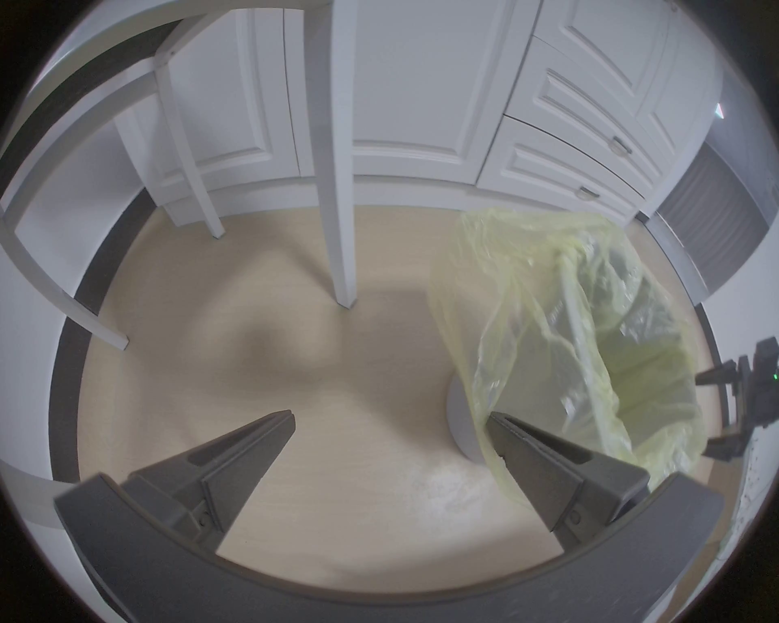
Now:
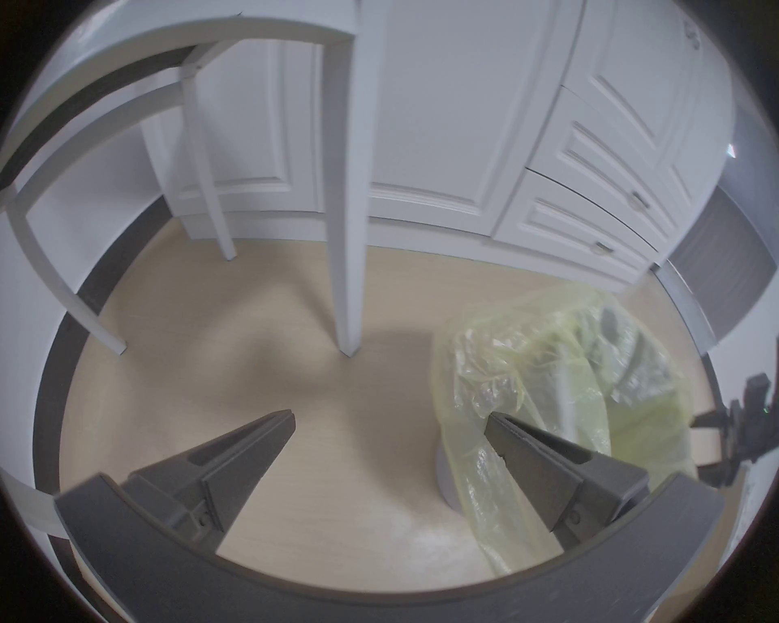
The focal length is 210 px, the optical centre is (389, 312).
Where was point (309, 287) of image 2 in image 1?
[301, 250]
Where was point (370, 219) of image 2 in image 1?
[355, 177]
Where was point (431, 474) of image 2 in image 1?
[441, 411]
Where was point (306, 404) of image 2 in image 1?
[310, 360]
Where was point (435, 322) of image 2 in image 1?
[428, 269]
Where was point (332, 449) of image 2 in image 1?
[342, 397]
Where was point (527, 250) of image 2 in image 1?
[512, 198]
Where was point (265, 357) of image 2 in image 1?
[266, 320]
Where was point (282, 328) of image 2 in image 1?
[279, 291]
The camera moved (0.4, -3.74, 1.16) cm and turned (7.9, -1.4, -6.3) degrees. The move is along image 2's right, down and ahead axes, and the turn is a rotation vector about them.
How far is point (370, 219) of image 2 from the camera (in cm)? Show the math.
In image 1: (355, 177)
Lens distortion: too large to triangulate
Depth ≈ 43.6 cm
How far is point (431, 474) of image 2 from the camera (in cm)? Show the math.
In image 1: (441, 411)
Lens distortion: too large to triangulate
Depth ≈ 23.9 cm
